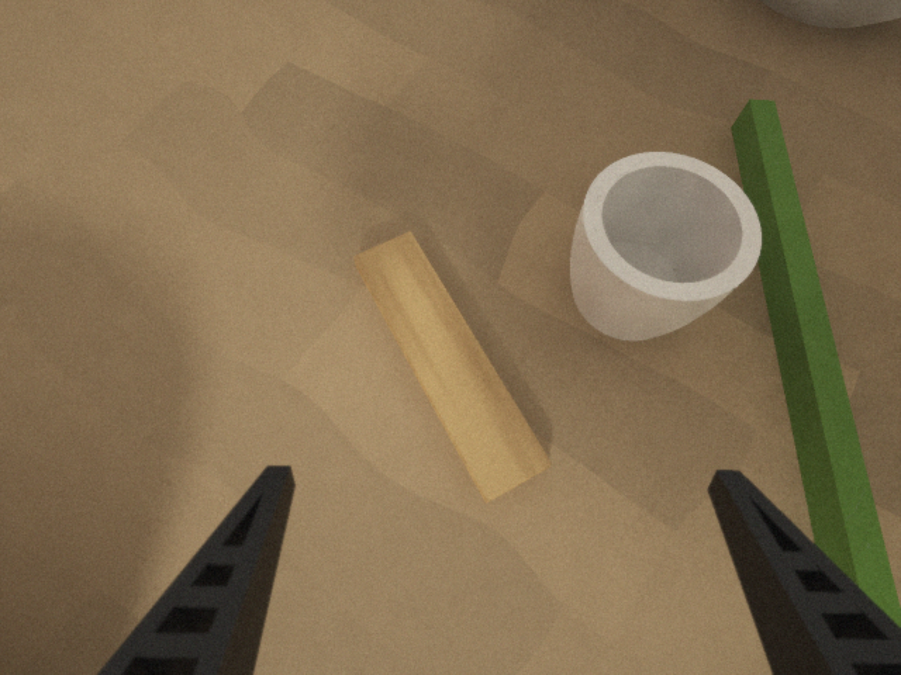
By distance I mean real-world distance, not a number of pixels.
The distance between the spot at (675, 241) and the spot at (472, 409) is 3.2 in.
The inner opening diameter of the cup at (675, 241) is 1.4 in.
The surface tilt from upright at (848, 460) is 90 degrees.
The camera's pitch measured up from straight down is 23 degrees.
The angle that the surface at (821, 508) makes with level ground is 90 degrees.
